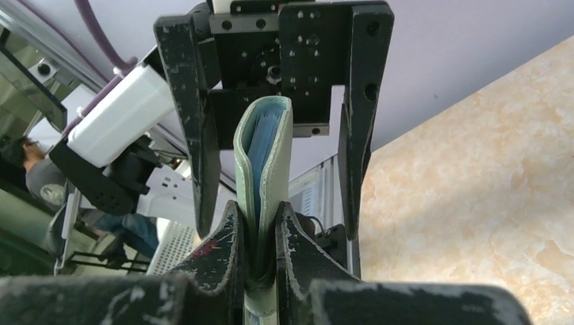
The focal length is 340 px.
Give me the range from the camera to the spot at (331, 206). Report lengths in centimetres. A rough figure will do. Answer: about 70 cm
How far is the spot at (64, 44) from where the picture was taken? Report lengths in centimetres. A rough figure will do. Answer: about 68 cm
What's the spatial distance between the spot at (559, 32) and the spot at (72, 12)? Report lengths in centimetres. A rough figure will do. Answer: about 87 cm
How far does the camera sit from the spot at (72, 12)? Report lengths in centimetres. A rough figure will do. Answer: about 64 cm
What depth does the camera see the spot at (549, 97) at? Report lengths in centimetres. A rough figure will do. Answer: about 49 cm
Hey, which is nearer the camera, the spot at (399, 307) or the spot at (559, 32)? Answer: the spot at (399, 307)
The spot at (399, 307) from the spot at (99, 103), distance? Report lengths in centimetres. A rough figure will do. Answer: about 40 cm
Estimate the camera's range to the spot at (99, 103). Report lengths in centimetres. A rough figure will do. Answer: about 36 cm
